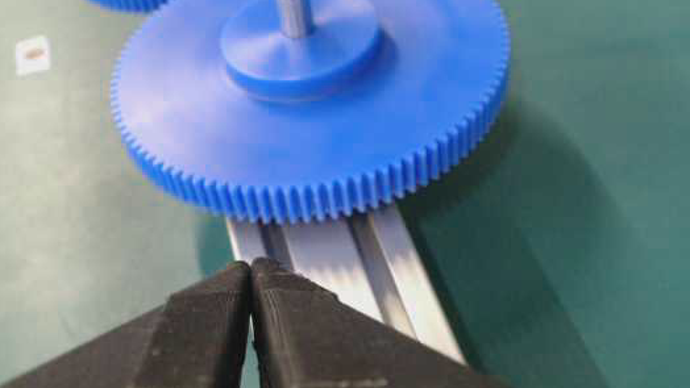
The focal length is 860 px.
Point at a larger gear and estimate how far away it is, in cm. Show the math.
Pixel: (252, 122)
Opposite edges: (117, 125), (509, 43)
Apparent span = sqrt((509 - 117)**2 + (125 - 43)**2) = 400 px
Actual span ~ 14.5 cm
Distance from the camera = focal length * actual span / apparent span = 860 * 14.5 / 400 = 31.2 cm
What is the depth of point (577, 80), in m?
0.363
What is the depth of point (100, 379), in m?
0.089
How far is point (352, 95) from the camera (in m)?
0.303
